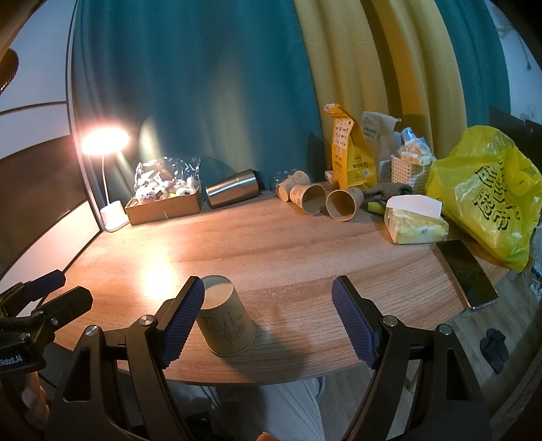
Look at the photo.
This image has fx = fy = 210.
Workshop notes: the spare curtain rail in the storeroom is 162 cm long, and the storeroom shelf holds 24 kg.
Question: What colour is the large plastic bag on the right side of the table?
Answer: Bright yellow-green

Question: How far away does the spot at 266,118 sit from the point where this was shot? (in m)
Answer: 0.61 meters

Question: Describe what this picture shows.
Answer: A black gripper is held over a wooden table with an upright cup near it and various cups, bags and packages towards the back.

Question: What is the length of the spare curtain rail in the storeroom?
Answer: 162 cm

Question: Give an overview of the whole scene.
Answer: A wooden table stands in front of teal and yellow curtains, with a lit lamp on its left side. Several cylindrical cups, a box holding a clear plastic bag, and a number of bags and packages sit around its far edge. Dark gripper fingers reach in from the bottom of the view, close to an upright cup.

